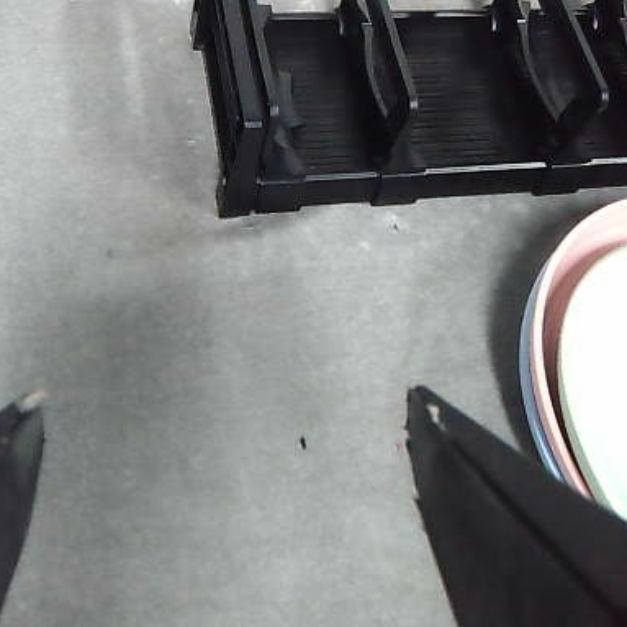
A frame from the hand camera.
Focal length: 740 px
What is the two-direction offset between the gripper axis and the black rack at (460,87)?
right 0.131 m, up 0.002 m
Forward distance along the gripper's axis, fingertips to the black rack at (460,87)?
0.319 m
